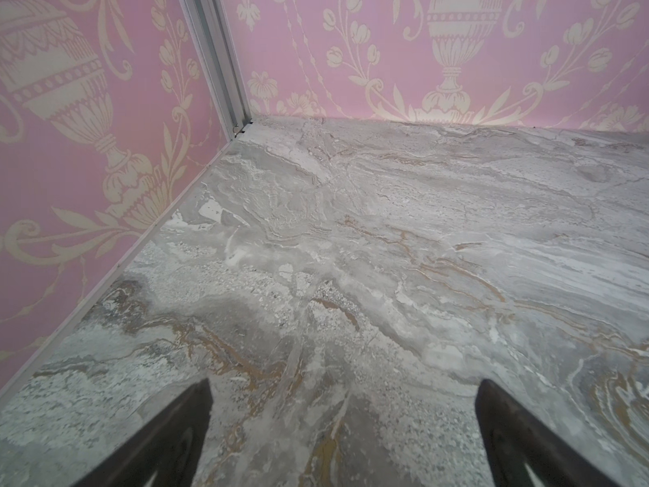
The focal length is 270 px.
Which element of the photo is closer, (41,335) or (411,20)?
(41,335)

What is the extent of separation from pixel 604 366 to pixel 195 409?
213 millimetres

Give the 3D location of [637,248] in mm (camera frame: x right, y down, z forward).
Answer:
(246, 4, 198)

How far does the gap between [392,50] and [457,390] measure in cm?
37.3

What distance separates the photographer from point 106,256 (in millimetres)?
297

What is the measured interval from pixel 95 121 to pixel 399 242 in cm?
30.1

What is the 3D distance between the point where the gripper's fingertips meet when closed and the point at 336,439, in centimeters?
6.5

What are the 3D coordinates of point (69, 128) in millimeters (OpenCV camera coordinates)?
(-221, -94, 252)

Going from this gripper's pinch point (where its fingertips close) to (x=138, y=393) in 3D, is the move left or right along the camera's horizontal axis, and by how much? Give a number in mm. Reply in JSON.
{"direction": "left", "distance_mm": 114}

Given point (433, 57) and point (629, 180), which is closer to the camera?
point (629, 180)

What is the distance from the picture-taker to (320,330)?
182mm

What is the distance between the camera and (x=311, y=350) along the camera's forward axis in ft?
0.57

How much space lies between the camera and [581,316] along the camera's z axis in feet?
0.55

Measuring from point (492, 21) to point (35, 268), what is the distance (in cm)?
51.0

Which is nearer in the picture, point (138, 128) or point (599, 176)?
point (599, 176)

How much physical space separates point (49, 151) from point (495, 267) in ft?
1.21

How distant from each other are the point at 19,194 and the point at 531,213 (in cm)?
42.1

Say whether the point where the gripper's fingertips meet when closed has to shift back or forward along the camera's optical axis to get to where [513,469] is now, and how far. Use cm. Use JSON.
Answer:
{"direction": "back", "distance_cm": 1.8}

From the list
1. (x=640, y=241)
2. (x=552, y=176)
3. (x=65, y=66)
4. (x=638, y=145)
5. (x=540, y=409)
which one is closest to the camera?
(x=540, y=409)

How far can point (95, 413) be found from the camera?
0.538 feet

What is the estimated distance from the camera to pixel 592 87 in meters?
0.32

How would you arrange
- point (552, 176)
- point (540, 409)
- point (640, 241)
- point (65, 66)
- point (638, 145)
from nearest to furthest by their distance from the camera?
1. point (540, 409)
2. point (640, 241)
3. point (65, 66)
4. point (552, 176)
5. point (638, 145)

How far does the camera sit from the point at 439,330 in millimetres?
173

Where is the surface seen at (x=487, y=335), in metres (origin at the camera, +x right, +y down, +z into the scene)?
(0.104, 0.055, 0.168)

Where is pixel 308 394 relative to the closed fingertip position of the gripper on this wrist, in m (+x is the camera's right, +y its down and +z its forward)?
(-0.014, 0.031, 0.063)

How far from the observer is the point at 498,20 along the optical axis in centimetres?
30.1

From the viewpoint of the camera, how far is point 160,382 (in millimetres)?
171
